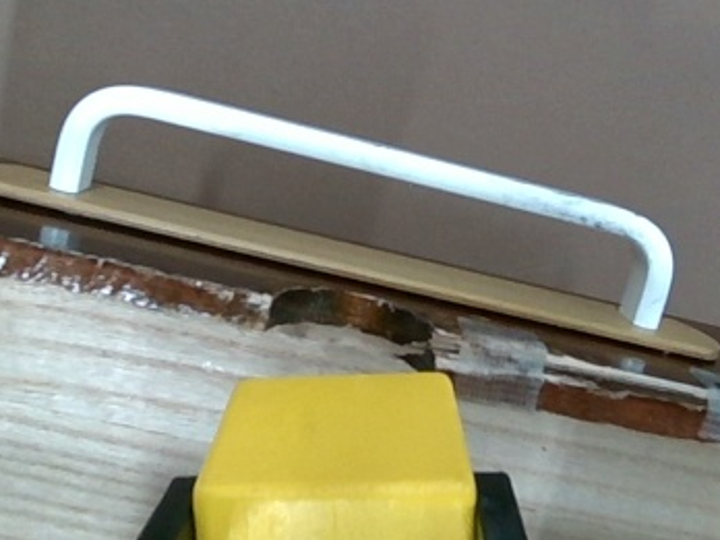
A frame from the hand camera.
how far away is the surface at (63, 394) from the camera in this shot
Answer in a sentence.
=> From the viewpoint of this photo, the surface at (63, 394) is 24.4 centimeters away.
Compute the depth of the surface at (325, 392) in camera coordinates. Answer in a sentence.
=> The surface at (325, 392) lies at roughly 17.3 centimeters from the camera.
Nearer to camera: the surface at (282, 319), or the surface at (596, 90)? Answer in a sentence.
=> Of the surface at (282, 319) and the surface at (596, 90), the lower depth value goes to the surface at (282, 319).
